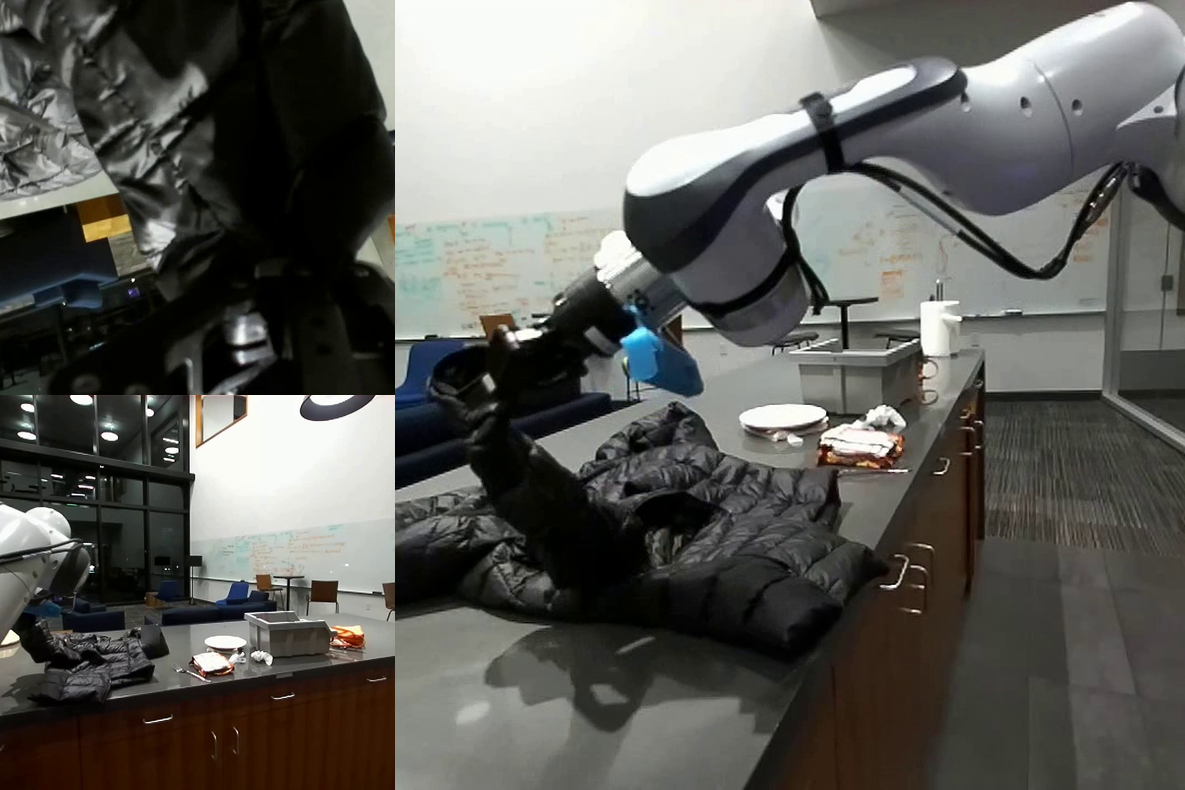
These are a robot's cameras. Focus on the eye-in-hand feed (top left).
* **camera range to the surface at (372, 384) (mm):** 86
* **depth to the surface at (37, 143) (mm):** 435
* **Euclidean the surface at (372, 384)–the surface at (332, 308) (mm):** 19
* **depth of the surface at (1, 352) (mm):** 5807
